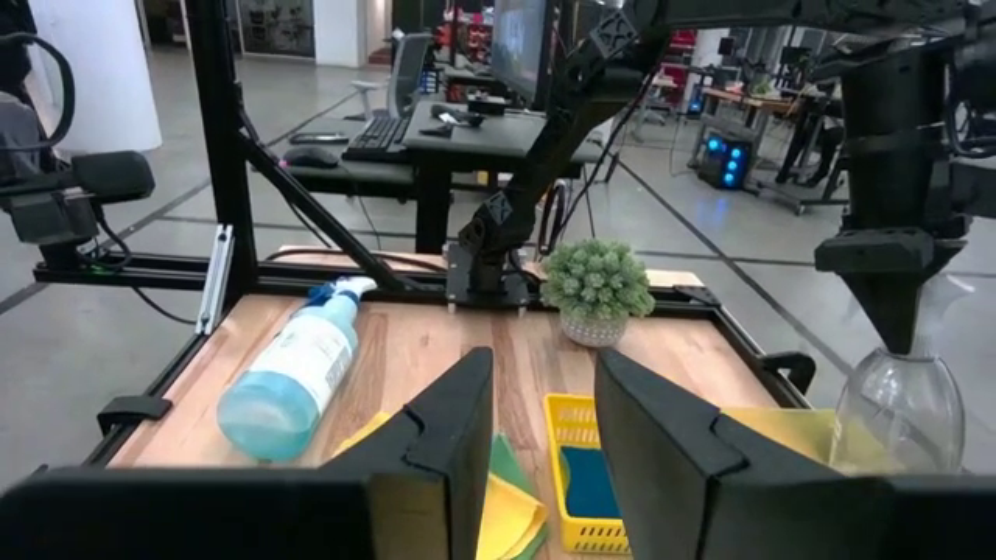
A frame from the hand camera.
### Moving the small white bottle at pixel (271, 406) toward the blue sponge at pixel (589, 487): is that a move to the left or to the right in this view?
right

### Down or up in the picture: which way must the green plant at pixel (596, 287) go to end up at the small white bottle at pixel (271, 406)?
down

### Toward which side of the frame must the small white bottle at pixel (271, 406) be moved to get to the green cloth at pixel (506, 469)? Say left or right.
right

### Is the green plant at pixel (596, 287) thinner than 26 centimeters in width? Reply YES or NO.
YES

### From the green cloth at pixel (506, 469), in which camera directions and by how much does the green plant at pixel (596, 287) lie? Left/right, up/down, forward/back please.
right 11.6 centimeters; up 17.3 centimeters; forward 15.5 centimeters

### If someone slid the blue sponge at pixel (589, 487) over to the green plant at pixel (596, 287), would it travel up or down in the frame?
up

